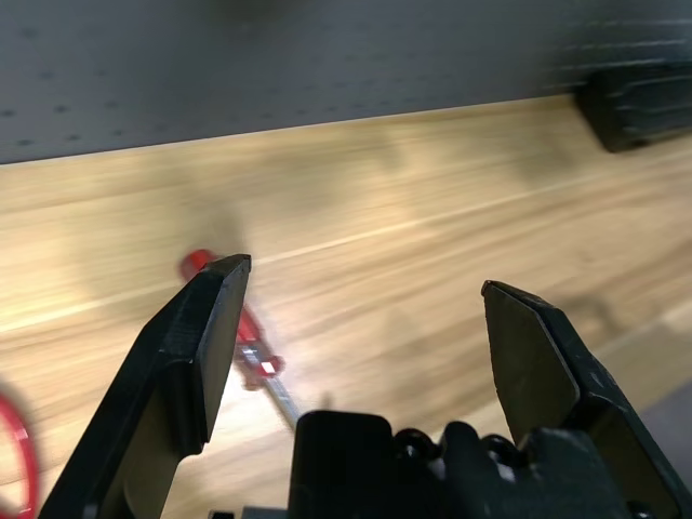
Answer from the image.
Checking: how far is the point at [182, 217] from my camera right now? (Unit: centimeters) Answer: 28.4
How far away does the point at [199, 292] sit from the point where this was shot? (Unit: centimeters) Answer: 9.5
Which would the camera see as farther away: the point at [653, 124] or the point at [433, 265]? Answer: point at [653, 124]
camera distance: the point at [307, 269] less than the point at [140, 372]? Write 1 for yes and 0 for no. Answer: 0
How long would a straight line from the point at [30, 371] to the point at [182, 217] be? (Unit: centimeters) Answer: 12.1
Give me the depth of the point at [30, 371]. (Unit: centimeters) Answer: 22.8
